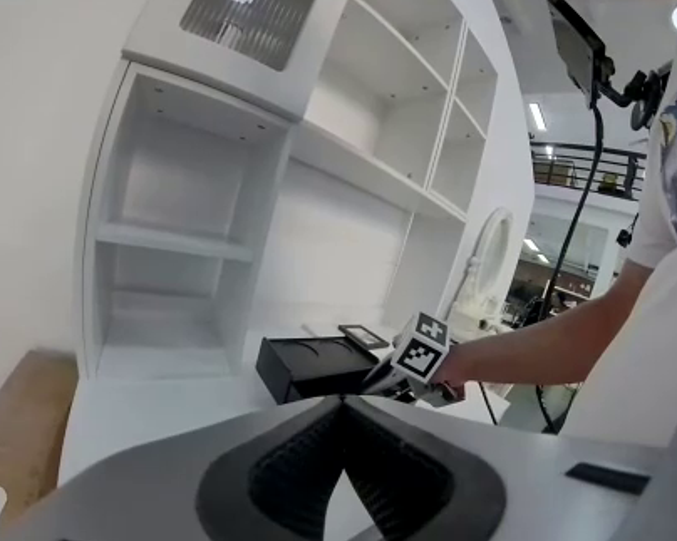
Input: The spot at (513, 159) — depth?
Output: 1546 mm
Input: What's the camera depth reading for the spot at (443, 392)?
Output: 369 mm
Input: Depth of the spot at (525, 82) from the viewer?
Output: 3116 mm
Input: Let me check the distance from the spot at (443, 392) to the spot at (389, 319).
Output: 680 mm
